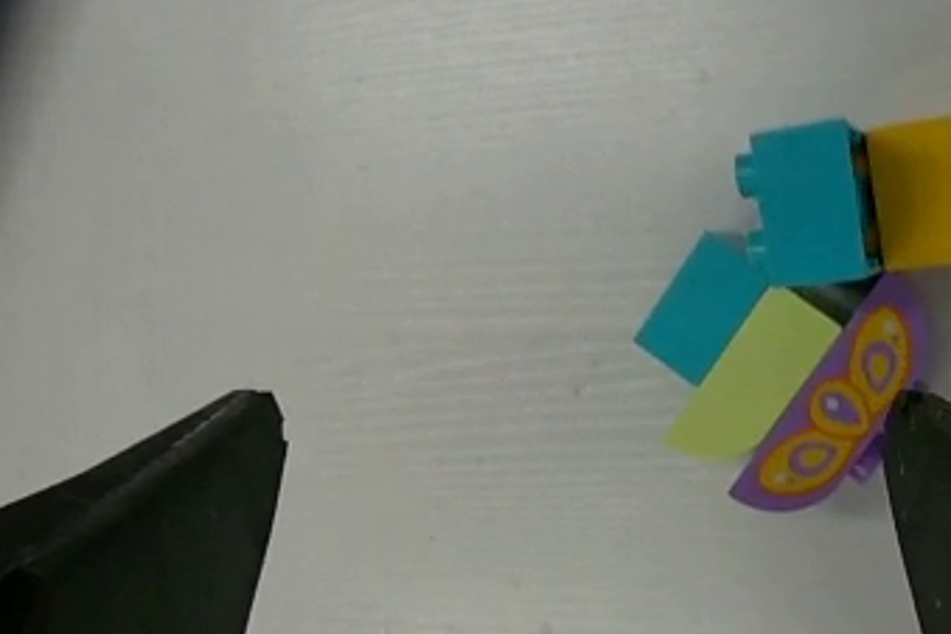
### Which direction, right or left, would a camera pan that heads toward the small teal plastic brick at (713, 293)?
right

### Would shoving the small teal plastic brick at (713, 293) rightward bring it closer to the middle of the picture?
no

